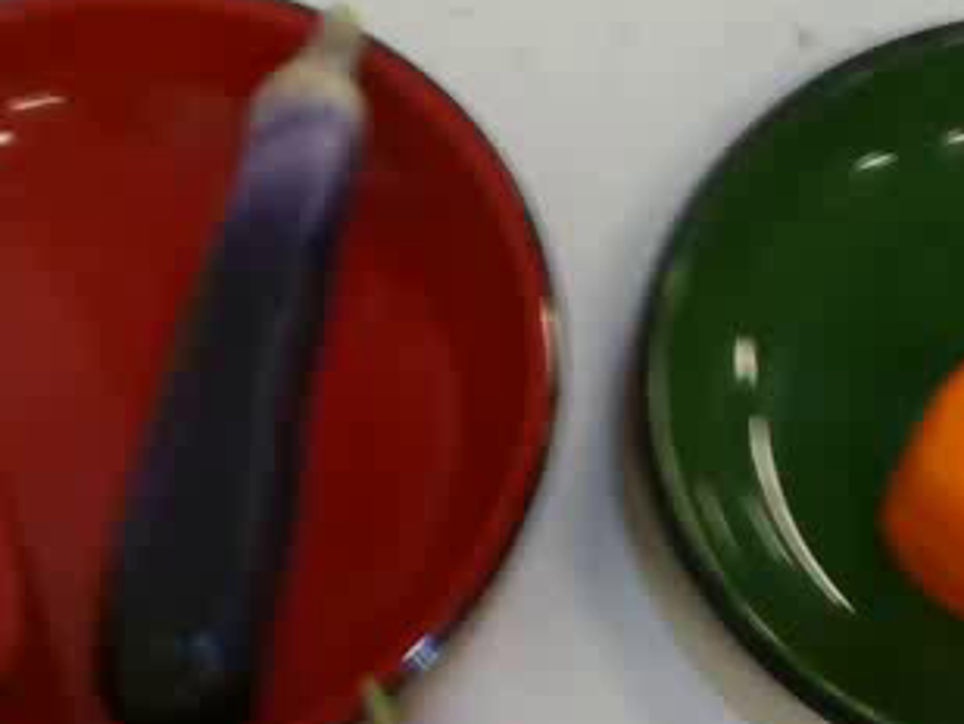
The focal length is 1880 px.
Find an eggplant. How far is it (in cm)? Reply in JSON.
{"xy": [210, 510], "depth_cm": 46.2}
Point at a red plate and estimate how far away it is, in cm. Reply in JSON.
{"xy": [17, 163], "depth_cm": 54.5}
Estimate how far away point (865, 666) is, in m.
0.466
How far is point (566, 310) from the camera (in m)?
0.522
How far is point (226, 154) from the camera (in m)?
0.544
